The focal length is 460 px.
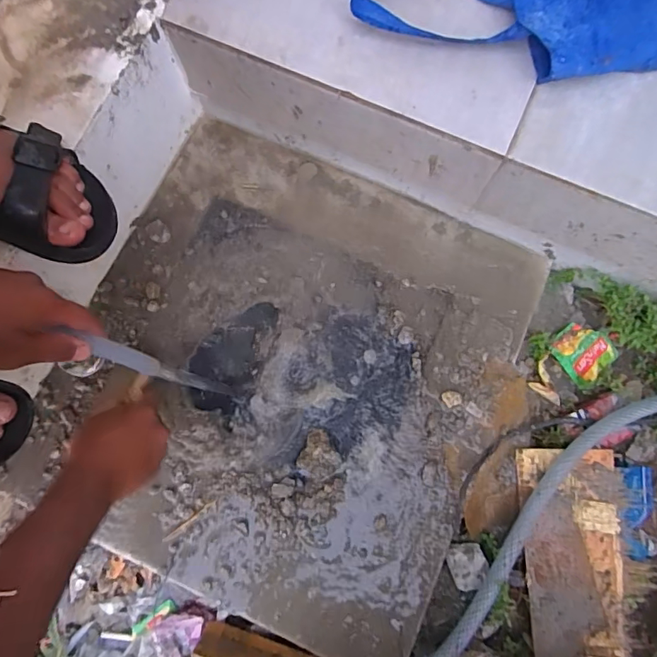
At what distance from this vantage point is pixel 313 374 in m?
0.561

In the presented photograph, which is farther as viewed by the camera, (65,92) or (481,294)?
(481,294)

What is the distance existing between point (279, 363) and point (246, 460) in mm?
120

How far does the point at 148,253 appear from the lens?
58.8cm

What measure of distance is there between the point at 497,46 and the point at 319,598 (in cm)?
61.9

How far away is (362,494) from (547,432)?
0.841ft

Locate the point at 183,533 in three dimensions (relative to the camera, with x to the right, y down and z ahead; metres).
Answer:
(-0.166, 0.234, 0.523)

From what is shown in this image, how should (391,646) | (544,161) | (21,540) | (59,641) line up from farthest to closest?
(59,641) → (391,646) → (544,161) → (21,540)

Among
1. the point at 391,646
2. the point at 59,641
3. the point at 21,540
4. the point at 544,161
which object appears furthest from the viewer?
the point at 59,641

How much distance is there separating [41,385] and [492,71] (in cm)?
61.7

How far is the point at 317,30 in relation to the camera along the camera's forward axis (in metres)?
0.477

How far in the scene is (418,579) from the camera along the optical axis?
1.671ft

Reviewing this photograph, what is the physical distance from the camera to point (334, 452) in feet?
1.725

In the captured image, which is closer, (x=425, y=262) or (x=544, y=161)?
(x=544, y=161)

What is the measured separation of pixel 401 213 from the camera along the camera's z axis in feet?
2.012

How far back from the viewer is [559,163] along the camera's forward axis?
1.475ft

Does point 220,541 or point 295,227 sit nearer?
point 220,541

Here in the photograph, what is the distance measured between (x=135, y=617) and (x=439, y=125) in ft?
2.273

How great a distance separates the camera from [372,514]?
52.4 cm

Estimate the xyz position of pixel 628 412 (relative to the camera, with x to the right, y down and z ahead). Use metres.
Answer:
(0.369, 0.104, 0.564)

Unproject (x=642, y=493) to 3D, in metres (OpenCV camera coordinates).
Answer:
(0.389, 0.204, 0.567)

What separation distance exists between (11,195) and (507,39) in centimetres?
48.9

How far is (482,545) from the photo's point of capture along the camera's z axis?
56.8 centimetres
